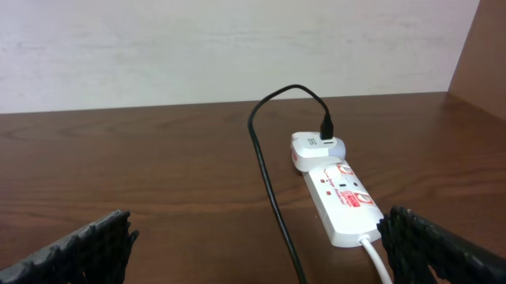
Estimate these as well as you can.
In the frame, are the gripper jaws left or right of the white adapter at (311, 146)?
left
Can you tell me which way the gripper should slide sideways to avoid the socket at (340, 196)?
left
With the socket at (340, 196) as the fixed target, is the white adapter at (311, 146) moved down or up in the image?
down
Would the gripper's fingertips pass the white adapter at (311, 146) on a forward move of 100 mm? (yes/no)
no
